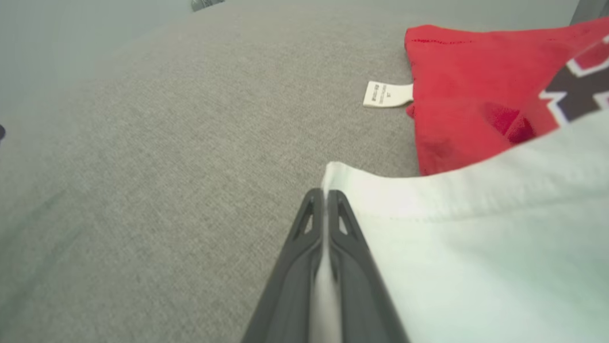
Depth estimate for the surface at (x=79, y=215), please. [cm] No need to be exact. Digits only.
19
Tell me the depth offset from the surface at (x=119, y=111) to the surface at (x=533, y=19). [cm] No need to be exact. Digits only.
16
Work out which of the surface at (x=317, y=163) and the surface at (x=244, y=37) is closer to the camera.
surface at (x=317, y=163)
